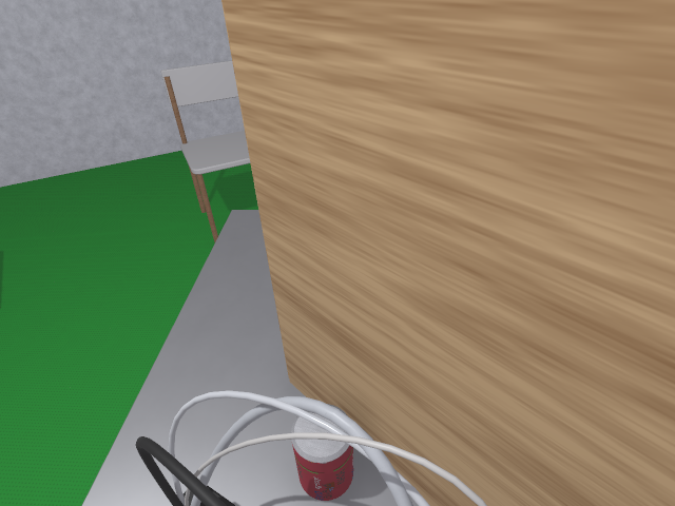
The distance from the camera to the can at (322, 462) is 0.456 m.
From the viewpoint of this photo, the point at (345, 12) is 0.259 m away.
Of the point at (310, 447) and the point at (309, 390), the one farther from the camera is the point at (309, 390).
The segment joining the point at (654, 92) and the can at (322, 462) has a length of 0.444 m.
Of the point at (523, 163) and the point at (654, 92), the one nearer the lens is the point at (654, 92).
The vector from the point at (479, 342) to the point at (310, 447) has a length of 0.262 m.
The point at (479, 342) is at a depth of 0.309 m.
